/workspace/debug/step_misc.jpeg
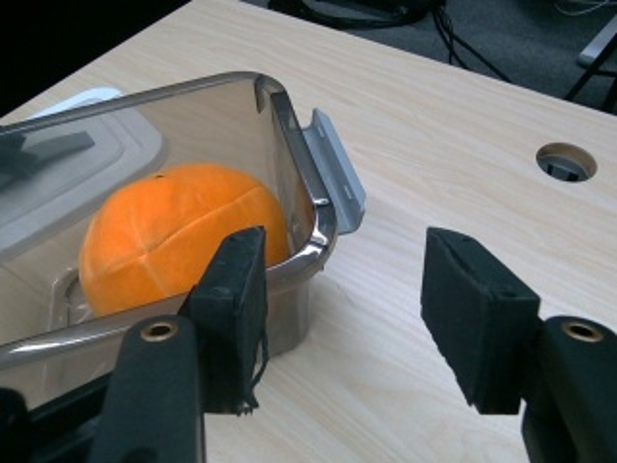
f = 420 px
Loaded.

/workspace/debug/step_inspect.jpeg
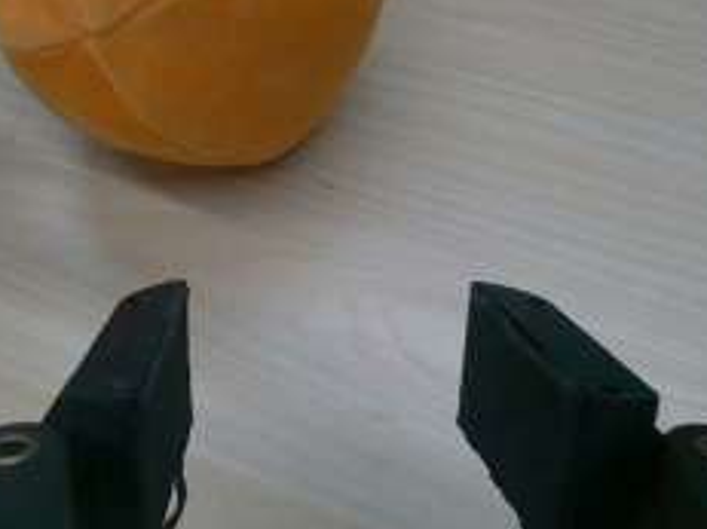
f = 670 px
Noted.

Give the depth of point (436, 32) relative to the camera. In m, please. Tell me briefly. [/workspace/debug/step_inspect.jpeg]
The distance between the lens and point (436, 32) is 0.301 m.
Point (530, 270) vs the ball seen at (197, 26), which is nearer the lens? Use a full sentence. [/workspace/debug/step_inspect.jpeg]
Comparing point (530, 270) with the ball seen at (197, 26), the nearer to the camera is the ball seen at (197, 26).
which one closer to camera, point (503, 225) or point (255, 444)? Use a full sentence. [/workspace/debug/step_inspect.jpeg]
In the depth comparison of point (503, 225) and point (255, 444), the closer one is point (255, 444).
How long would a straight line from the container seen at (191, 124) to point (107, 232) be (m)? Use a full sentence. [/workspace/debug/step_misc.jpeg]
A string stretched from the container seen at (191, 124) to point (107, 232) would measure 0.112 m.
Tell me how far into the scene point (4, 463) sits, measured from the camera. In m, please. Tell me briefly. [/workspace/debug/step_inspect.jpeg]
Looking through the camera, point (4, 463) is about 0.062 m away.
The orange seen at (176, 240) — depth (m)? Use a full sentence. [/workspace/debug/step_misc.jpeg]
The estimated depth of the orange seen at (176, 240) from the camera is 0.197 m.
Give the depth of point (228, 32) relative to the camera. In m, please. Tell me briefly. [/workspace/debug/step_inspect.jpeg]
Point (228, 32) sits 0.178 m from the camera.
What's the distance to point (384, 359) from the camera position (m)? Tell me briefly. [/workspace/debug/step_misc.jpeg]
The photo places point (384, 359) at a depth of 0.284 m.
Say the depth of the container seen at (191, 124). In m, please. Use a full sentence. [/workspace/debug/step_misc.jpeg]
Along the camera's viewing axis, the container seen at (191, 124) is 0.283 m out.
